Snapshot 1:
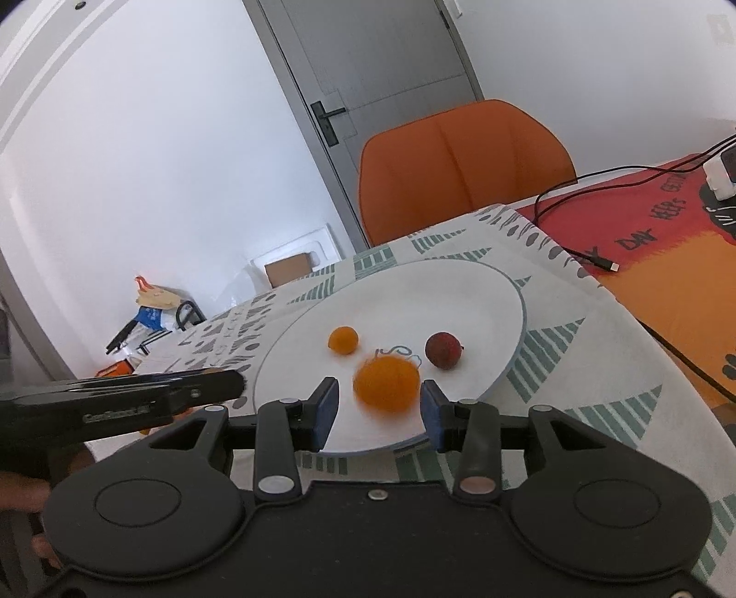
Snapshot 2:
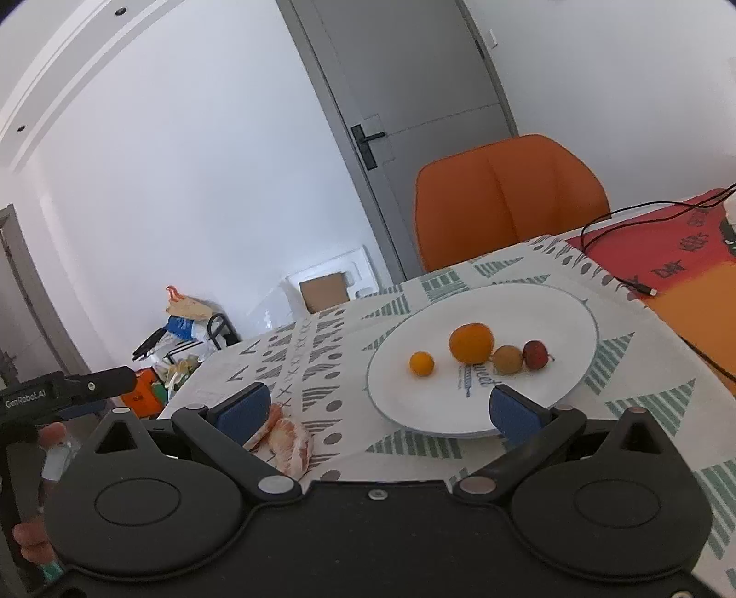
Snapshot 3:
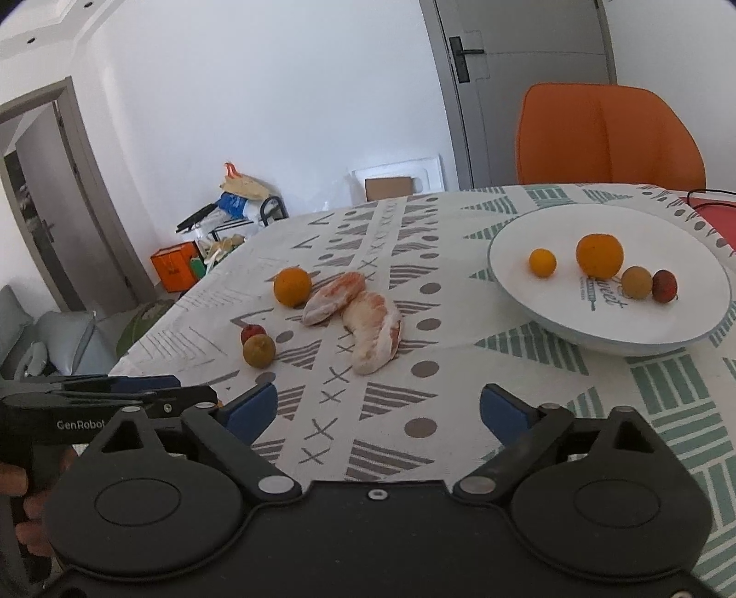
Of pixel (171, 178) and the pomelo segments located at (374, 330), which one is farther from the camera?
I think pixel (171, 178).
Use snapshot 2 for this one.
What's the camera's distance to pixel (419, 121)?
Around 151 cm.
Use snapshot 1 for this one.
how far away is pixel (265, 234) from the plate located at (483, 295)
They're about 164 cm apart.
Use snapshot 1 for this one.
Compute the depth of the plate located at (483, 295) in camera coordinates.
Around 25 cm.
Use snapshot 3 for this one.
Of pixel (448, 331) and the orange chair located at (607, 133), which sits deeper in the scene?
The orange chair located at (607, 133) is farther.
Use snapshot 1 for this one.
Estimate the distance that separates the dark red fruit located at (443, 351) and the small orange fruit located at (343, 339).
Approximately 10 cm.
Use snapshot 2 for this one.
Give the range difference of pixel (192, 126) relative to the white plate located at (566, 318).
121 cm more distance.
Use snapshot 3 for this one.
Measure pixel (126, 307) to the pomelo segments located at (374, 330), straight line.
Straight line: 309 cm.
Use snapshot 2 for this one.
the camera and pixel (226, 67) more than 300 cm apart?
no
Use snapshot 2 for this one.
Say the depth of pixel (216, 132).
Roughly 152 cm.
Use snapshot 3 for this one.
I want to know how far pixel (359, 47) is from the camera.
The depth is 132 cm.
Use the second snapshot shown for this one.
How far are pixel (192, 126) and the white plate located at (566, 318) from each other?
Around 196 cm, point to point.
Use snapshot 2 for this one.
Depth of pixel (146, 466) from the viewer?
5 cm or so.
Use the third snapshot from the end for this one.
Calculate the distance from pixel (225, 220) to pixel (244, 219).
~11 cm
